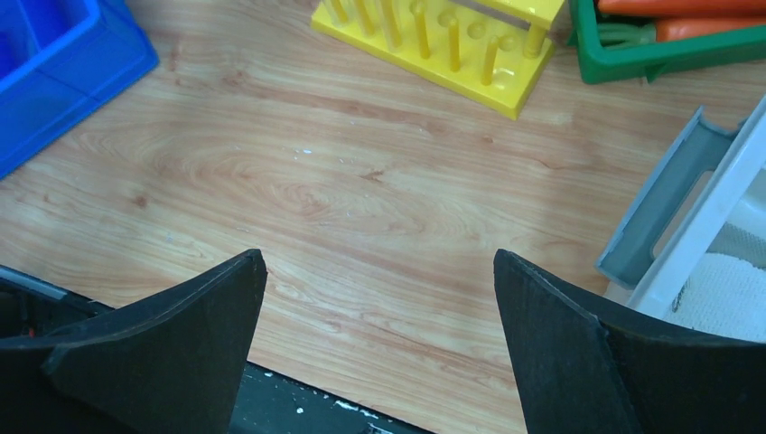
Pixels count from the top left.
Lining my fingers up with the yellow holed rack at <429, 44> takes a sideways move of 2.1 inches to the right.
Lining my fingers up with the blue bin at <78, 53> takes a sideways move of 11.7 inches to the left.
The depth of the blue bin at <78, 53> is 15.2 inches.
